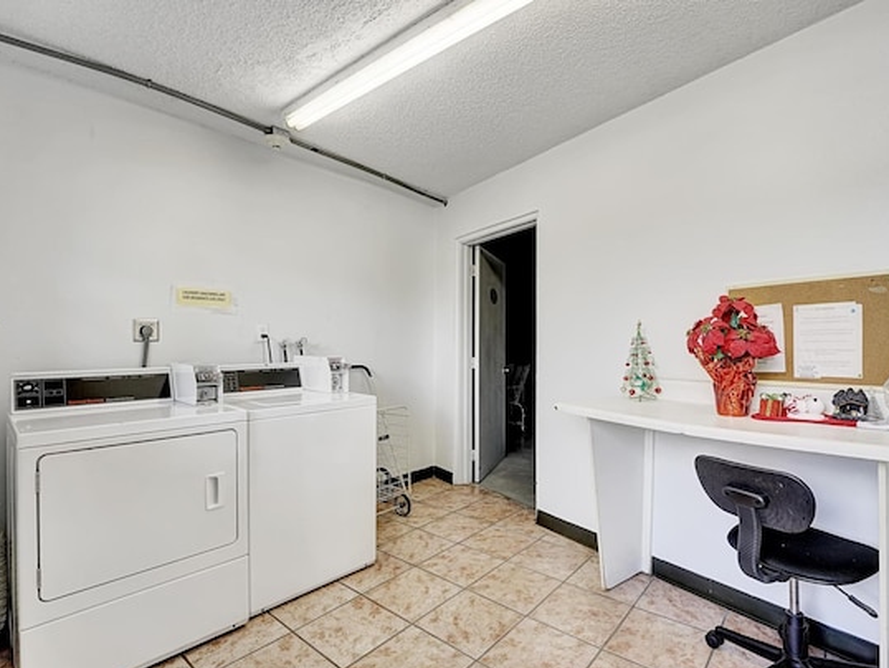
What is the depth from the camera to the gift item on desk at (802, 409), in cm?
172.0
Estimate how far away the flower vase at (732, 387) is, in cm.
181.2
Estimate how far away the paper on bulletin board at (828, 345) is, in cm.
174.1
